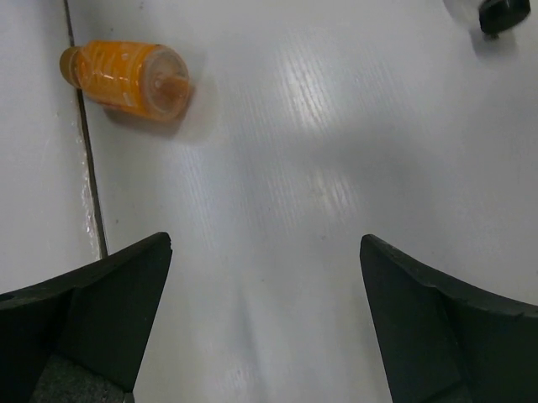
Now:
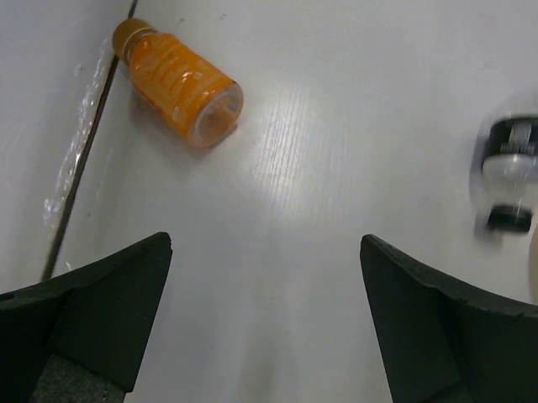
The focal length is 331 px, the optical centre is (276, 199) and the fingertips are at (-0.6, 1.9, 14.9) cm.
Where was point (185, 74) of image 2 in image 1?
[115, 61]
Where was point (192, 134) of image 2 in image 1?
[152, 110]
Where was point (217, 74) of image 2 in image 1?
[140, 46]
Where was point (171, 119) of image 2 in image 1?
[128, 107]
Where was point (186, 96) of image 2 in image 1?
[124, 78]
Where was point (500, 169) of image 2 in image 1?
out of view
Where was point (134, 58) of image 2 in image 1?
[80, 77]
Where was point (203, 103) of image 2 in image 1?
[139, 76]
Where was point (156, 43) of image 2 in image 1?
[85, 53]
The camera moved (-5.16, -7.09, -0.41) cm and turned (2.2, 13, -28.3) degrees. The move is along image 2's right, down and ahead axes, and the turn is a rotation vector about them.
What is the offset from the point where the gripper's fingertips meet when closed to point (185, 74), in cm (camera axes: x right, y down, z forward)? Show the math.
In image 1: (115, 61)
Lens distortion: small
Without the rotation = (115, 61) rotated by (-2.2, -13, 28.3) degrees = (114, -25)
Shift in y = -25 - 74 = -99 px
Pixels from centre = -25 - 199 = -224 px
Depth = (focal length * move down - pixels from centre * move ahead) / shift = (331 * (-7.09) - (-224) * (-0.41)) / (-99) = (-2346.79 - 91.84) / (-99) = -2438.63 / (-99) = 24.6 cm
Right of the camera = (x - centre x) * depth / focal length = (185 - 276) * 24.6 / 331 = -6.8 cm
Down from the camera = (y - centre y) * depth / focal length = (74 - 199) * 24.6 / 331 = -9.3 cm
From the fingertips = (right, down, depth) - fingertips = (-6.8, -9.3, 24.6) - (-0.6, 1.9, 14.9) = (-6.2, -11.2, 9.7) cm
Between the fingers? no
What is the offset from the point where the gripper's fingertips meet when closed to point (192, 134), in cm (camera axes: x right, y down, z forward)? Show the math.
In image 1: (152, 110)
Lens distortion: small
Without the rotation = (152, 110) rotated by (-2.2, -13, 28.3) degrees = (125, 44)
Shift in y = 44 - 134 = -90 px
Pixels from centre = 44 - 199 = -155 px
Depth = (focal length * move down - pixels from centre * move ahead) / shift = (331 * (-7.09) - (-155) * (-0.41)) / (-90) = (-2346.79 - 63.55) / (-90) = -2410.34 / (-90) = 26.8 cm
Right of the camera = (x - centre x) * depth / focal length = (192 - 276) * 26.8 / 331 = -6.8 cm
Down from the camera = (y - centre y) * depth / focal length = (134 - 199) * 26.8 / 331 = -5.3 cm
From the fingertips = (right, down, depth) - fingertips = (-6.8, -5.3, 26.8) - (-0.6, 1.9, 14.9) = (-6.2, -7.2, 11.9) cm
Between the fingers? no
